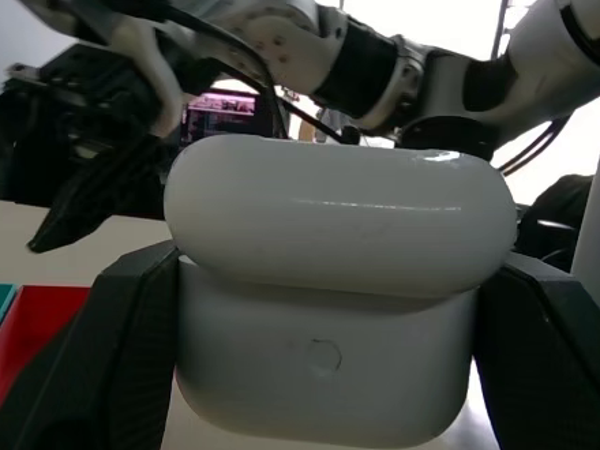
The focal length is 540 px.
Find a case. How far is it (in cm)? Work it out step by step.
Position in the image: (333, 297)
Endpoints: (321, 442), (345, 147)
Apparent span = √((345 − 321)² + (442 − 147)²) = 296 px
Actual span ≈ 4.9 cm
Distance from the camera = focal length × actual span / apparent span = 540 × 4.9 / 296 = 8.9 cm
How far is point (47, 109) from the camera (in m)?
0.251
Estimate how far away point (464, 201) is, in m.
0.074
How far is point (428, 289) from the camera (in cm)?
7.7
